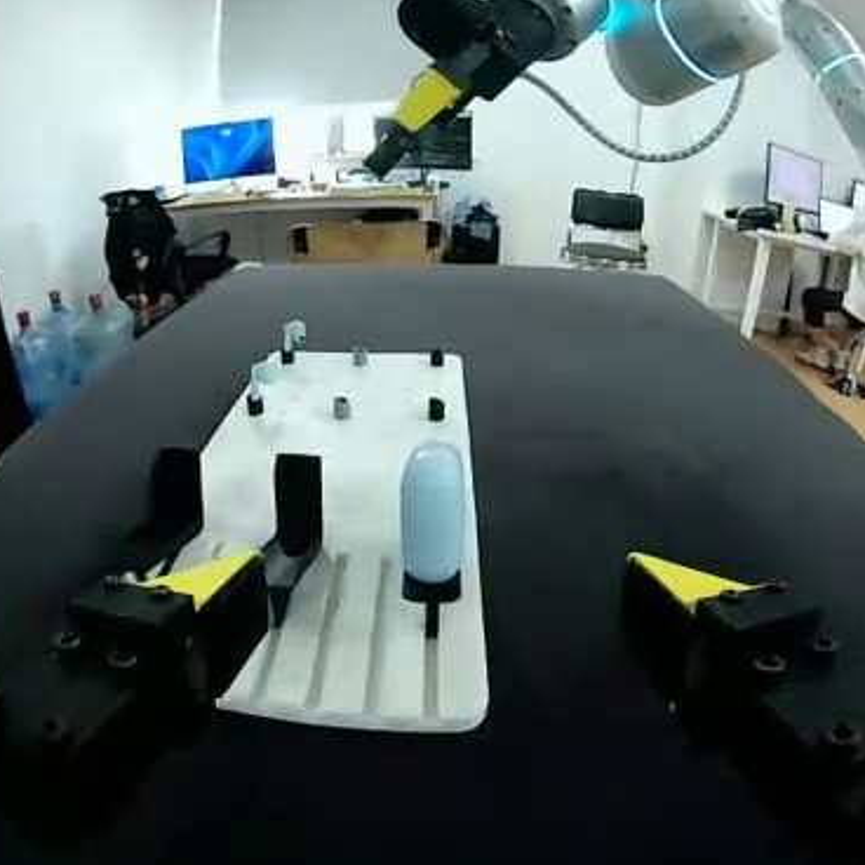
### Can you estimate how wide the case @ (433, 511) actually is, in cm? Reply in plain English.
It measures about 2 cm.

### How long would the case @ (433, 511) be if I held it up to a ruler, in cm? Reply in plain English.
About 6 cm.

### what depth is the case @ (433, 511) at
Give it in cm. Reply in plain English.
Around 17 cm.

